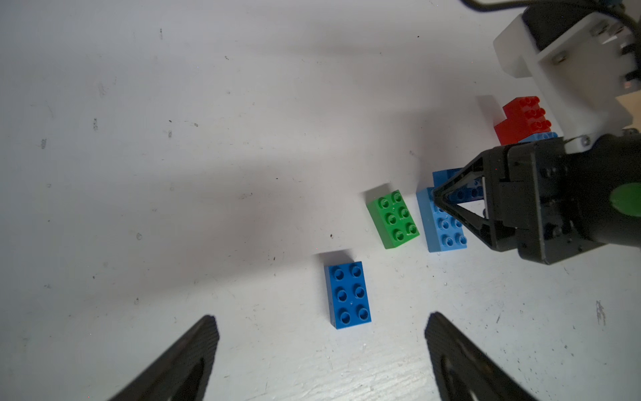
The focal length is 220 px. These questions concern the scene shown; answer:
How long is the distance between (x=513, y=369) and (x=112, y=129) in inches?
17.63

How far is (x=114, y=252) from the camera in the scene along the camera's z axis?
0.184 metres

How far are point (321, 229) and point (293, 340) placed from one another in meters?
0.094

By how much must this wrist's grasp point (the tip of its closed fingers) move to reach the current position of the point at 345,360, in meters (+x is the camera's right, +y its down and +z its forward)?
(0.023, 0.085, 0.103)

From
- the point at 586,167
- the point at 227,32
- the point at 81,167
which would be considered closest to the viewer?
the point at 586,167

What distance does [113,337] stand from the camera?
0.557ft

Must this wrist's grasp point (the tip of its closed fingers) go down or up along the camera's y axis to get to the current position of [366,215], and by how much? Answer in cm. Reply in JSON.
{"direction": "up", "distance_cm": 3.1}

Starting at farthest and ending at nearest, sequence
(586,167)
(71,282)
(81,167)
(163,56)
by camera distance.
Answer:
(163,56)
(81,167)
(71,282)
(586,167)

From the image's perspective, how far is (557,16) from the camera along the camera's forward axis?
126 mm

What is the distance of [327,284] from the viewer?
0.680 ft

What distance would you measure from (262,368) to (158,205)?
0.158 metres

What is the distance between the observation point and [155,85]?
230 mm

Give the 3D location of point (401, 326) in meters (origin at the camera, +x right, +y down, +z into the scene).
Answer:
(0.079, 0.118, 0.216)

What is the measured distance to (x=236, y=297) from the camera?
0.194 meters

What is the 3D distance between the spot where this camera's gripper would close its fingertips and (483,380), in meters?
0.056

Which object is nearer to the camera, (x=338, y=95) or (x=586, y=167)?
(x=586, y=167)

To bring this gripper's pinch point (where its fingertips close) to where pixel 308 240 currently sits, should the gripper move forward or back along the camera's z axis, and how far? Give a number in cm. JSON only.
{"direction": "forward", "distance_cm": 12.4}

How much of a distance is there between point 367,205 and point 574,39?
0.171 m

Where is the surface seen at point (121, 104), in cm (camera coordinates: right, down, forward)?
(-19.1, -8.3, 21.8)

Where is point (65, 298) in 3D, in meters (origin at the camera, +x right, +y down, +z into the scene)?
(-0.192, 0.073, 0.170)

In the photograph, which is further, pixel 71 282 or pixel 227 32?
pixel 227 32

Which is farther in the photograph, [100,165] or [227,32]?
[227,32]

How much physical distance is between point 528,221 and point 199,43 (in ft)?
1.090

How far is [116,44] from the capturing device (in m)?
0.233

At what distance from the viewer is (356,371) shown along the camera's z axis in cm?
19.8

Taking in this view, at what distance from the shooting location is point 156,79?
231mm

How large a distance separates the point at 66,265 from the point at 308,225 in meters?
0.195
